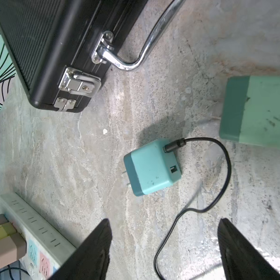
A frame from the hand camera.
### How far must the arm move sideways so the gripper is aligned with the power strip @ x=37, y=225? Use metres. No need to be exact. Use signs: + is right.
-0.22

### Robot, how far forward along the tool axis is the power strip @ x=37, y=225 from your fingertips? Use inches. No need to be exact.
5

